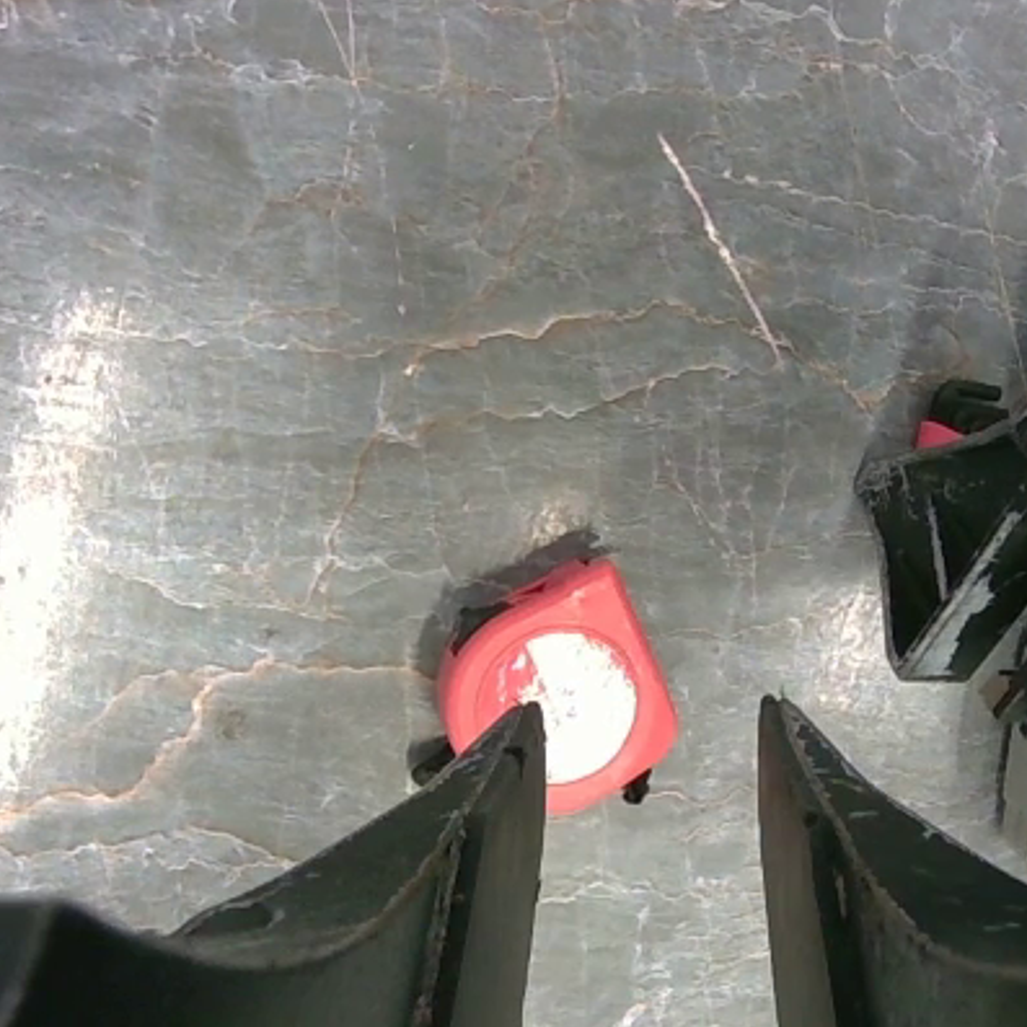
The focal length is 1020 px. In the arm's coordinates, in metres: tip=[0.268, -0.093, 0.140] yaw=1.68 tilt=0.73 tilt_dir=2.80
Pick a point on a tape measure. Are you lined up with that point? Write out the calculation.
Tape measure: pixel (562, 710)
Spot straight below the gripper: (473, 574)
Error right in the image ≈ 0.018 m
Error up in the image ≈ -0.033 m
Image right, in the arm's axes = (cos(yaw), sin(yaw)) = (cos(1.68), sin(1.68)) = (-0.109, 0.994)
Image up, in the arm's axes = (-sin(yaw), cos(yaw)) = (-0.994, -0.109)
Move = error right * image right + error up * image up = 0.018 * (-0.109, 0.994) + (-0.033) * (-0.994, -0.109) = (0.031, 0.021) m
Goal = tip + move = (0.268, -0.093) + (0.031, 0.021) = (0.299, -0.072) m
Length of the move = sqrt(0.031^2 + 0.021^2) = 0.037 m
Lined up (within 0.02 m)? 0.037 >= 0.02, so no
